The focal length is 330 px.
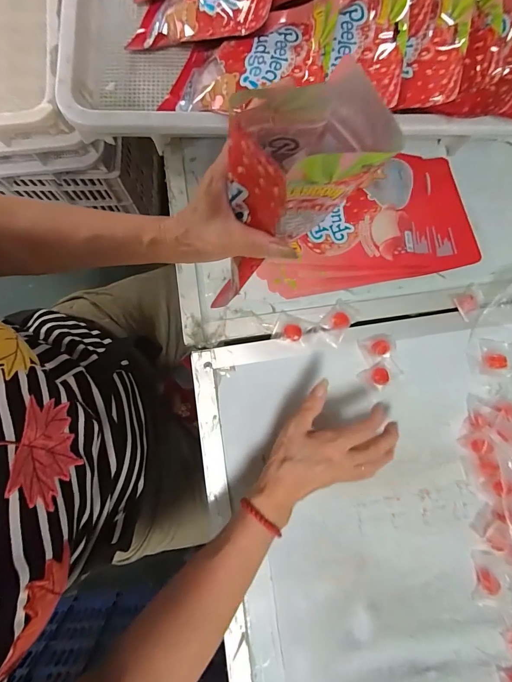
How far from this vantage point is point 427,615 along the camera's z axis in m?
0.418

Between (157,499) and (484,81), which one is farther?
(157,499)

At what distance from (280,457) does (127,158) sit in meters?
0.819

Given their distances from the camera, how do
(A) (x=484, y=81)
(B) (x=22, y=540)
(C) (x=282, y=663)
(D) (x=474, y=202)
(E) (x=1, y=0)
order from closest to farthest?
(B) (x=22, y=540) → (A) (x=484, y=81) → (C) (x=282, y=663) → (D) (x=474, y=202) → (E) (x=1, y=0)

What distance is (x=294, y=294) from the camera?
0.415 m

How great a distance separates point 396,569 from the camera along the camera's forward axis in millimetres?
419

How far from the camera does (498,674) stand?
0.418 meters

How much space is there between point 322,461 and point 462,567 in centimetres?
23.5

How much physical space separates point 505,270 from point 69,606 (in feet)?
4.288

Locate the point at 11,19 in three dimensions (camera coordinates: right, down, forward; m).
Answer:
(-0.445, -0.587, 0.524)

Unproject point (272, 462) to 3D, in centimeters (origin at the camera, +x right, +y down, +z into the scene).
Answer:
(1.6, 11.9, 34.8)

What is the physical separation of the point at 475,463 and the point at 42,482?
454 millimetres

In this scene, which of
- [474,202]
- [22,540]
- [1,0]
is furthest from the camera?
[1,0]

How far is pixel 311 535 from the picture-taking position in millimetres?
416

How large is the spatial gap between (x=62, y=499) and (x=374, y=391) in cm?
33.8

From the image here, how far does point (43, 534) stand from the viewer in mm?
225

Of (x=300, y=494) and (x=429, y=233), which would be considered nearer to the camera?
(x=300, y=494)

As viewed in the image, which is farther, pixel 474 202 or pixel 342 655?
pixel 474 202

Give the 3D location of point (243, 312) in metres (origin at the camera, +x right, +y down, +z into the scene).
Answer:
(-0.016, -0.040, 0.414)

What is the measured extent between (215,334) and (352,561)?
0.311 meters

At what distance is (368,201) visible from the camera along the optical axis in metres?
0.413

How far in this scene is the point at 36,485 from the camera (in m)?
0.230

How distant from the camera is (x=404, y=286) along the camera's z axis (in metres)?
0.432
